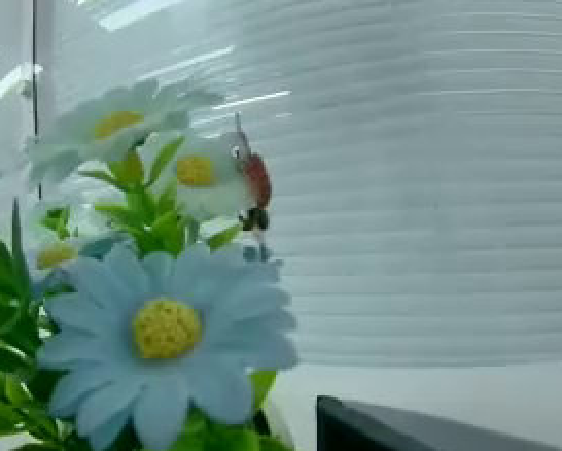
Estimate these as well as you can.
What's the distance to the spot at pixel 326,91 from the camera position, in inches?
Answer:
13.2 inches
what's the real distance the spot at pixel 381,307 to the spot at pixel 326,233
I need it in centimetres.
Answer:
9.6 centimetres
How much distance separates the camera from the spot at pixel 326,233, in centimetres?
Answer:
34.5 centimetres
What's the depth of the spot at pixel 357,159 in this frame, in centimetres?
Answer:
33.6 centimetres
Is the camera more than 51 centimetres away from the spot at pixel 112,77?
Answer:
no
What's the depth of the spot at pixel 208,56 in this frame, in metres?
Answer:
0.350 metres
